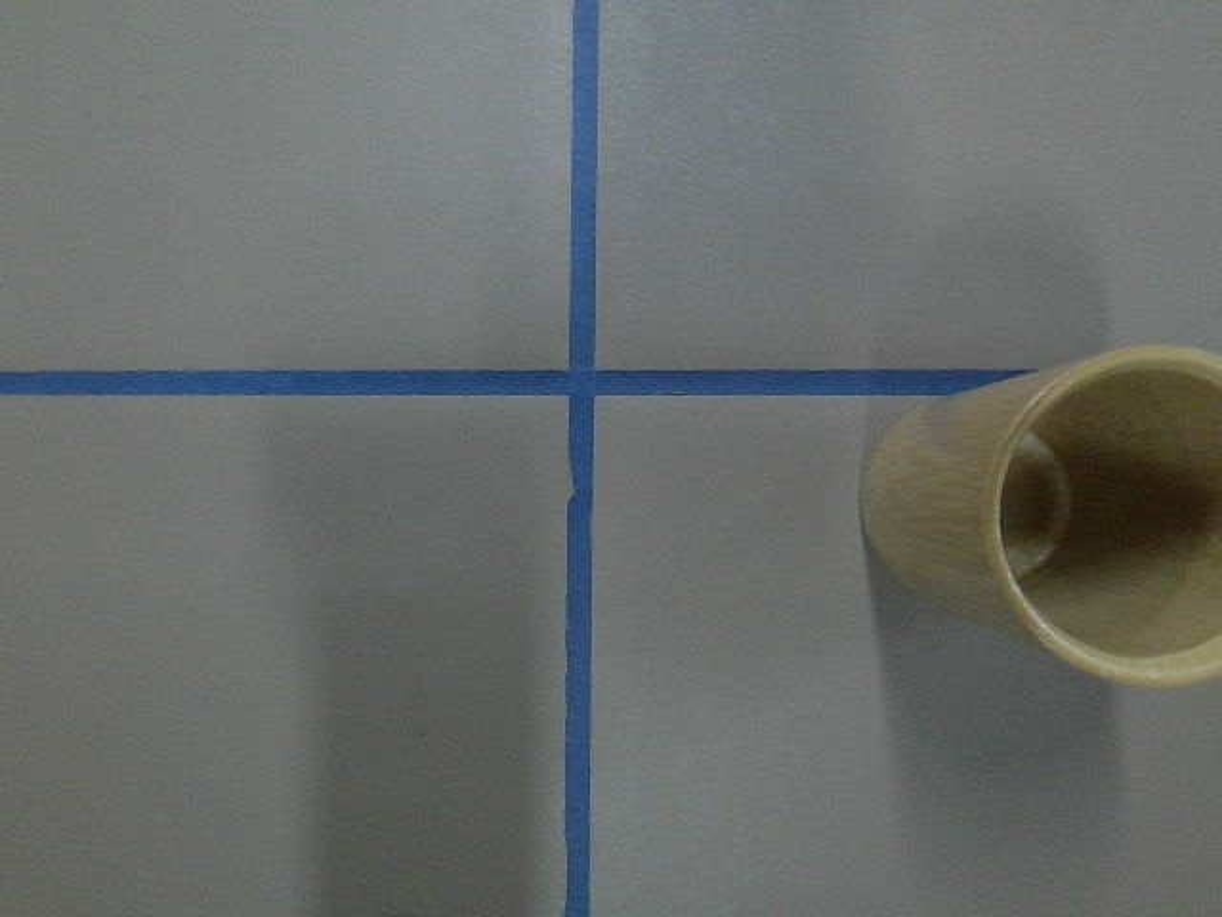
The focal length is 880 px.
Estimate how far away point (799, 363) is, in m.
0.35
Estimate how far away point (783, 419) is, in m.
0.35
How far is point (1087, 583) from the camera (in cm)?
30.2
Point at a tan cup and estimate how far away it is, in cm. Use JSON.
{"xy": [1045, 501], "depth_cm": 33.2}
